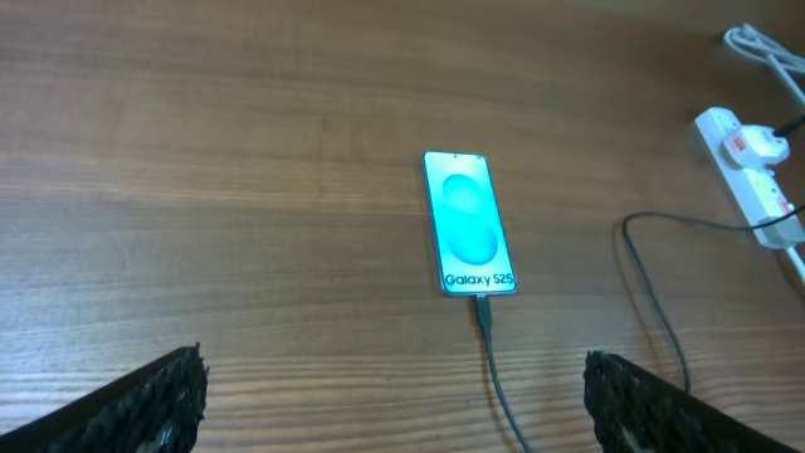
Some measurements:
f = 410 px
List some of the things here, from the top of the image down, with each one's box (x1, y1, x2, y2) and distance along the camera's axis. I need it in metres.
1. white power cord: [723, 24, 805, 111]; 0.736 m
2. white power strip: [687, 107, 805, 249]; 0.508 m
3. white plug: [722, 125, 790, 170]; 0.503 m
4. smartphone: [423, 151, 517, 296]; 0.369 m
5. black charging cable: [474, 294, 533, 453]; 0.348 m

